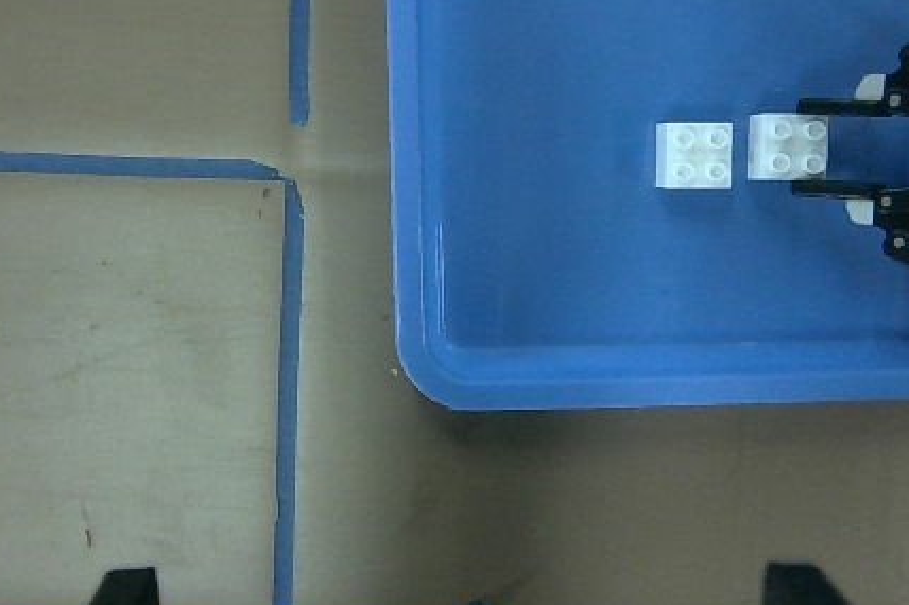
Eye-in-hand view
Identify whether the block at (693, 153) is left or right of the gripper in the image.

right

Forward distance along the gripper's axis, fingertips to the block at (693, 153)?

32.7 cm

